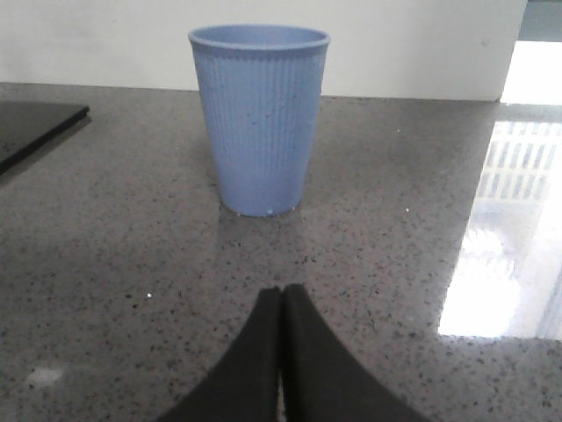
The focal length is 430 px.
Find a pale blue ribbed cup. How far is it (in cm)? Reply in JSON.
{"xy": [261, 119], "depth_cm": 23.9}
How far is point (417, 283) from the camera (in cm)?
22.8
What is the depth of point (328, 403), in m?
0.064
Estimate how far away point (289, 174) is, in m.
0.267
